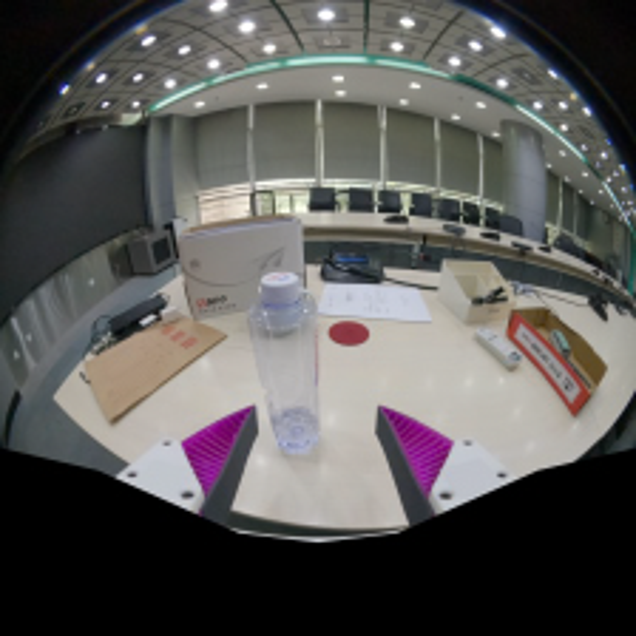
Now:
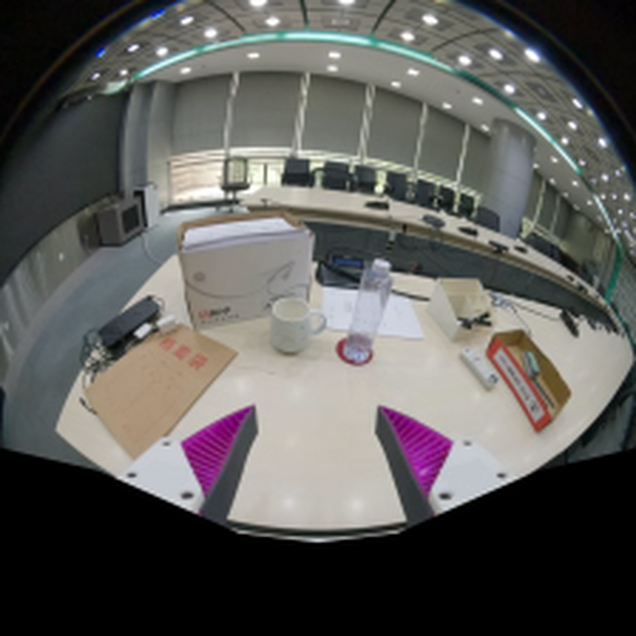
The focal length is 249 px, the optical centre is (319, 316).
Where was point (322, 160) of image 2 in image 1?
[346, 187]
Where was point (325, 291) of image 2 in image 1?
[327, 285]
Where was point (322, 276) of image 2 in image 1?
[326, 274]
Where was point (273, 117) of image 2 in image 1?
[293, 148]
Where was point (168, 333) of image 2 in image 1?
[171, 322]
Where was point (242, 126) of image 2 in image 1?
[264, 158]
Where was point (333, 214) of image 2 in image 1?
[353, 231]
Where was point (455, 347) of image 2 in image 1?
[469, 329]
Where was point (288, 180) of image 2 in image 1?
[313, 208]
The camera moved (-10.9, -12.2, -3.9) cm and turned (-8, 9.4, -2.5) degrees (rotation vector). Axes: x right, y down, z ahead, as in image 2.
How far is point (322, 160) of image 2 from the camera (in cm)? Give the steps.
Same point in image 1: (346, 187)
Lens distortion: too large to triangulate
Estimated depth ≈ 436.4 cm
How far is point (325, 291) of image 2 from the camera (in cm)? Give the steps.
Same point in image 1: (327, 285)
Lens distortion: small
Corrected for the turn = (327, 285) rotated by (8, -9.4, 2.5) degrees = (288, 248)
Disparity in y = 248 - 291 = -43 px
Pixels from centre = 248 - 316 = -68 px
Depth = (focal length · move down - pixels from centre · move ahead) / disparity = (249 · (-12.2) - (-68) · (-3.9)) / (-43) = (-3037.8 - 265.2) / (-43) = -3303 / (-43) = 76.8 cm
